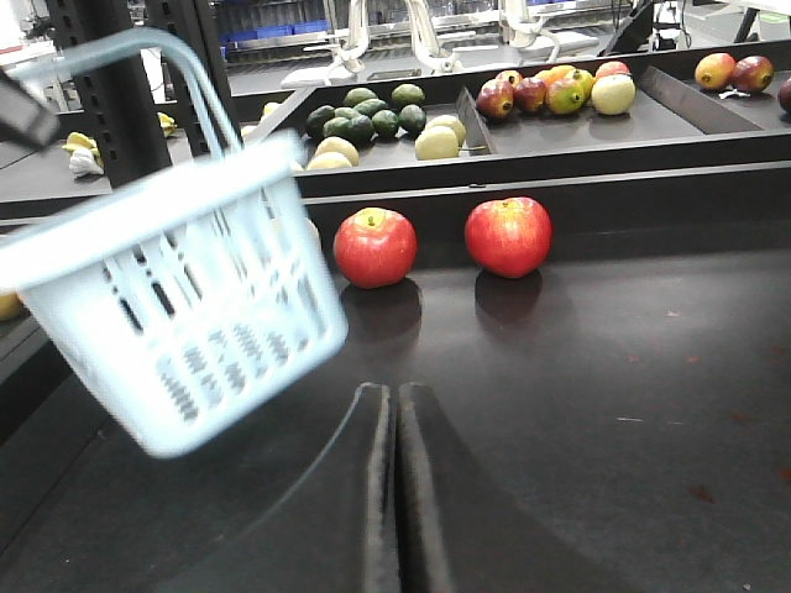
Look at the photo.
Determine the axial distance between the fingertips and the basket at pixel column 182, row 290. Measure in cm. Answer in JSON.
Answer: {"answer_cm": 25.7}
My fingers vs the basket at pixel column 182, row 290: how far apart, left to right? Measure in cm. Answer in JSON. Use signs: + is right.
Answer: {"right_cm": -12.8}
